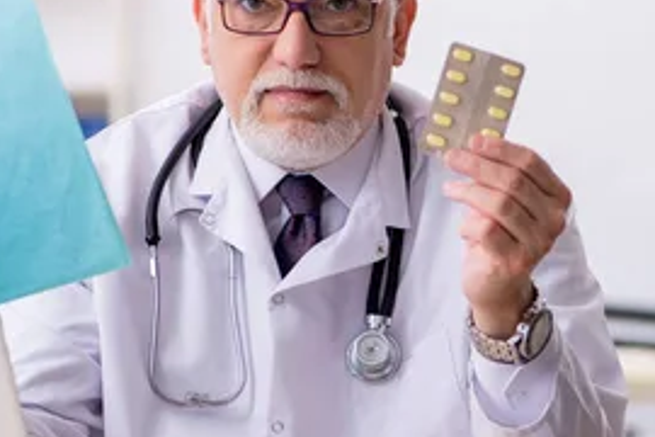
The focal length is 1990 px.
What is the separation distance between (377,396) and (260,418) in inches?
4.5

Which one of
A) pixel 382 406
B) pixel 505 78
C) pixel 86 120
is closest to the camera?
pixel 505 78

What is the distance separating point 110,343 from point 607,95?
3.68 metres

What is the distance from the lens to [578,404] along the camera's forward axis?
1.80 meters

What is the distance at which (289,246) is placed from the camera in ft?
6.76

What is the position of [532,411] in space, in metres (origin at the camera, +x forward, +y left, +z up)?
(1.78, -0.18, -0.17)

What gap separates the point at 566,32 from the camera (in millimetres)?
5504

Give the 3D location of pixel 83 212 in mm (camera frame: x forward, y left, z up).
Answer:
(1606, 195, 5)

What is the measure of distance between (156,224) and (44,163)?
0.45m

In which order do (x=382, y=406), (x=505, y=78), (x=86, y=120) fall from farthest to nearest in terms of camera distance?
(x=86, y=120) > (x=382, y=406) > (x=505, y=78)

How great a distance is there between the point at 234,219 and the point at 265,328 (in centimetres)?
12

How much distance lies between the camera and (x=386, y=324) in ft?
6.42

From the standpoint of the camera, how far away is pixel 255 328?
1.99m

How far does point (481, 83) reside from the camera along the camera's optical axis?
62.4 inches

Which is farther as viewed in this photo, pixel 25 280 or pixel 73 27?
pixel 73 27

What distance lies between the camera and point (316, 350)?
1.97 m

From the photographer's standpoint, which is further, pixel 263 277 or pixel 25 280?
pixel 263 277

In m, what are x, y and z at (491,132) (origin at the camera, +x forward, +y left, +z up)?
(1.61, -0.13, 0.07)

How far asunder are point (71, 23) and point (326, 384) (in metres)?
3.70

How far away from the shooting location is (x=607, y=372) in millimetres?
1956

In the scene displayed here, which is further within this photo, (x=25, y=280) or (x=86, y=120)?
(x=86, y=120)

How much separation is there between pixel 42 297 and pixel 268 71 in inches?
13.0

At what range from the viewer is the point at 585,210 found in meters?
5.53
